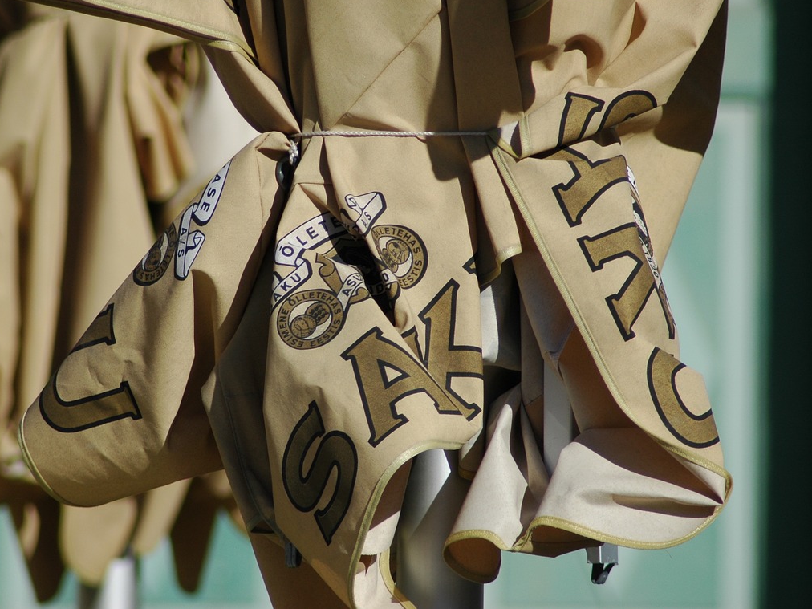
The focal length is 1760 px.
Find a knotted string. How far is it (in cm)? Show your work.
Pixel: (371, 134)
Edges: (291, 144), (486, 131)
Apparent size = sqrt((486 - 291)^2 + (144 - 131)^2) = 195 px
Real size ≈ 20.0 cm
Depth = focal length * real size / apparent size = 1760 * 20.0 / 195 = 180.5 cm
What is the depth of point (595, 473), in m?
1.64
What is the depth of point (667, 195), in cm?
186.3
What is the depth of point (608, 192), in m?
1.73
